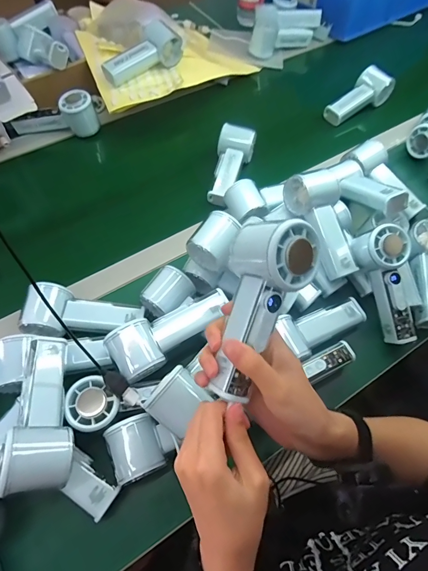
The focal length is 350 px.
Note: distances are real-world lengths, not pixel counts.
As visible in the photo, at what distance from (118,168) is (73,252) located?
240 millimetres

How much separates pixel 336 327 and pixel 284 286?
0.795 feet

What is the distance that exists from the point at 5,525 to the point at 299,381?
353 millimetres

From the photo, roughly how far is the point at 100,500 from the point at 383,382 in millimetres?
897

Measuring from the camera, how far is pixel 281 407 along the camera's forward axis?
0.877 ft

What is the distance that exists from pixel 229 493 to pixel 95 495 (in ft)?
0.62

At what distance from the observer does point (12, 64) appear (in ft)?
2.30

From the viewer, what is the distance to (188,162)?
2.958ft

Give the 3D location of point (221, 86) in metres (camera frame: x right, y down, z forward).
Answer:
(0.017, -0.439, 0.776)

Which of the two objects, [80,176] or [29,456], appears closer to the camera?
[29,456]

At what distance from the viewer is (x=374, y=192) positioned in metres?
0.50

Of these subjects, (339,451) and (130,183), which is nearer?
(339,451)

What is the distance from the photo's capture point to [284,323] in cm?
44.6

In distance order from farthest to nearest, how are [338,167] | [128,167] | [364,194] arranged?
[128,167] → [338,167] → [364,194]

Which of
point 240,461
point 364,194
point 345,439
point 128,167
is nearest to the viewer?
point 240,461

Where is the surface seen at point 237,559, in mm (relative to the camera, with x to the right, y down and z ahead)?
(16, 193, 248)

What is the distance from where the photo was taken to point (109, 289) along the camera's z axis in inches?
19.01

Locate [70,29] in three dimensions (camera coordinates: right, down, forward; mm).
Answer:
(-299, -533, 734)

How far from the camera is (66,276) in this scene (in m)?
0.91

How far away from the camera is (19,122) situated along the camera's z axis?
2.139 feet

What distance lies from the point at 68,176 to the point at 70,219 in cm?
10.9

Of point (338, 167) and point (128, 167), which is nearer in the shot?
point (338, 167)

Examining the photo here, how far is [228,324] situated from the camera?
0.995 ft
